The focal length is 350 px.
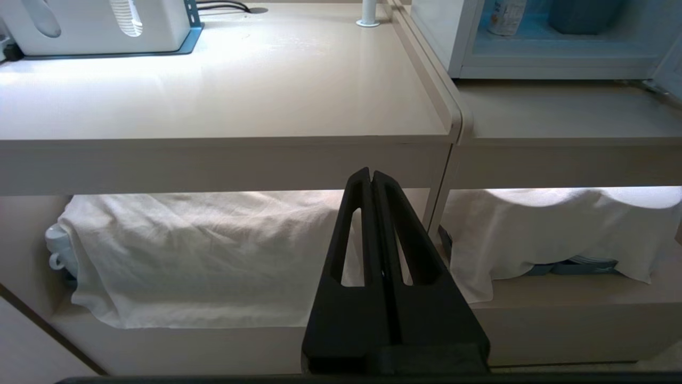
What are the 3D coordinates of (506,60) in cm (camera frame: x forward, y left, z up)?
(55.7, -27.0, 22.2)

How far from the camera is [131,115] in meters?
0.498

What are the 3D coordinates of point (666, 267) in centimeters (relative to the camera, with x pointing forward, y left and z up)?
(92.9, -88.4, -19.0)

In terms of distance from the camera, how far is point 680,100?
52.0 cm

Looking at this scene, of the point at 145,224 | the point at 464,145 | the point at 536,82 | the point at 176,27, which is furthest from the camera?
the point at 145,224

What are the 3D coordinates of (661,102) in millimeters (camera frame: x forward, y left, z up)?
(556, -521, 154)

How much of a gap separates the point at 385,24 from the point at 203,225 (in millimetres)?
633

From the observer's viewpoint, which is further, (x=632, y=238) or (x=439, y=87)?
(x=632, y=238)

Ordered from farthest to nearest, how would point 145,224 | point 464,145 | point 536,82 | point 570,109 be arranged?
point 145,224, point 536,82, point 570,109, point 464,145

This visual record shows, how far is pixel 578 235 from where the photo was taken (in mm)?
795

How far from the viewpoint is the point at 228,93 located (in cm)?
55.3

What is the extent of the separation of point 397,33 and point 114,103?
578 mm

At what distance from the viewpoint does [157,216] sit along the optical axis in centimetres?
78.5

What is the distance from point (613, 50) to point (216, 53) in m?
0.714

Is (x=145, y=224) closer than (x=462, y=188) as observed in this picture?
No

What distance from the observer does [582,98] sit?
55.9 cm

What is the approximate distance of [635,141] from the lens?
48.7 centimetres

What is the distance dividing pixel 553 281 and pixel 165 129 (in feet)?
3.083

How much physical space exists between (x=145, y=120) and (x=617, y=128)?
2.233 feet

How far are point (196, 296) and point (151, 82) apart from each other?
0.491 meters

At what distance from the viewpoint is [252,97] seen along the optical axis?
542mm

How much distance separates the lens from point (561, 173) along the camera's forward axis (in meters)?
0.525

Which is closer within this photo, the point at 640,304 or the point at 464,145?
the point at 464,145
